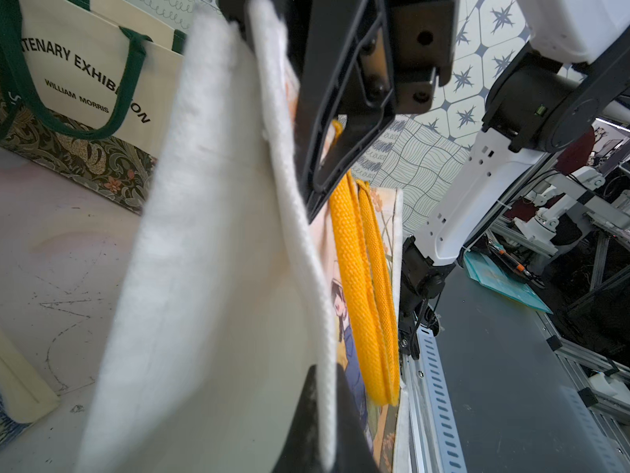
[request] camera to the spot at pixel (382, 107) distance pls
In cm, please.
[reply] It's 12.1 centimetres away.
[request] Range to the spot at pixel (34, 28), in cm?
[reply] 32.8 centimetres, roughly.
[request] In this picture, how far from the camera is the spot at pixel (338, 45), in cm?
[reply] About 8.6 centimetres.
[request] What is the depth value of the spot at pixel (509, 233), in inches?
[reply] Depth: 44.3 inches.
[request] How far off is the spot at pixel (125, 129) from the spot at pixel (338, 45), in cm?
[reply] Around 41.9 centimetres, point to point.
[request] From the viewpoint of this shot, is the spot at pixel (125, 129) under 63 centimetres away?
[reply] Yes.
